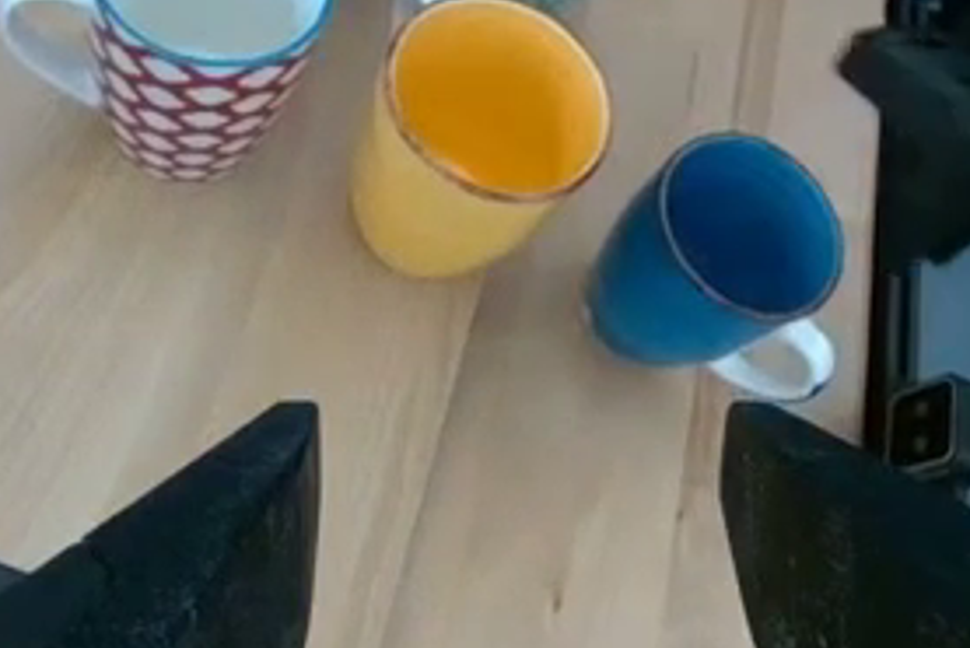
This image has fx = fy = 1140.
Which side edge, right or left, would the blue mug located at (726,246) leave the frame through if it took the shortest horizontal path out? right
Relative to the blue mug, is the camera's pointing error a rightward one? no
